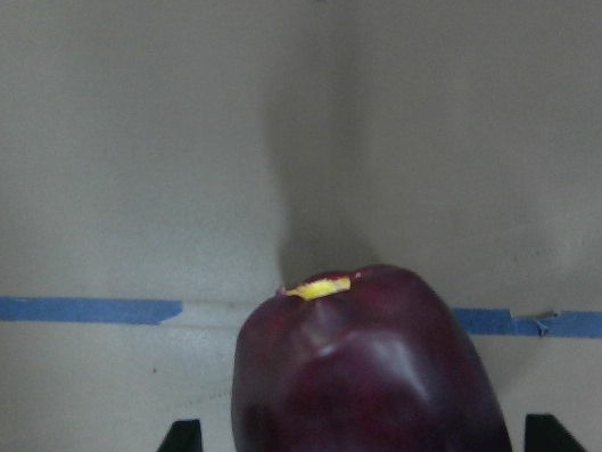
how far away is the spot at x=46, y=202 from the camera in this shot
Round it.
18 centimetres

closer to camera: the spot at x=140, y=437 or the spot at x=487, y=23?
The spot at x=487, y=23

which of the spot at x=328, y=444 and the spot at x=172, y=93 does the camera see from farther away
The spot at x=172, y=93

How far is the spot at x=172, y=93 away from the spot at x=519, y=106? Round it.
10 centimetres

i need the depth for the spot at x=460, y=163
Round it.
15 centimetres

